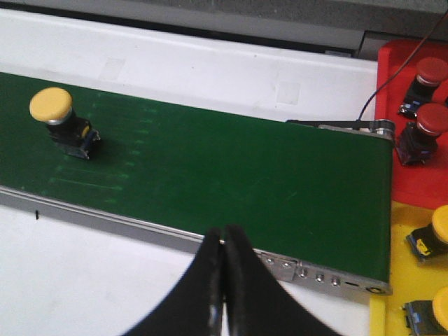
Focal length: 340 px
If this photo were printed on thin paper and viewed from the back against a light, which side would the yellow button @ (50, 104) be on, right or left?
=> Right
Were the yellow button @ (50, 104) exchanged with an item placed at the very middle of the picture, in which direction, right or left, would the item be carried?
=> Left
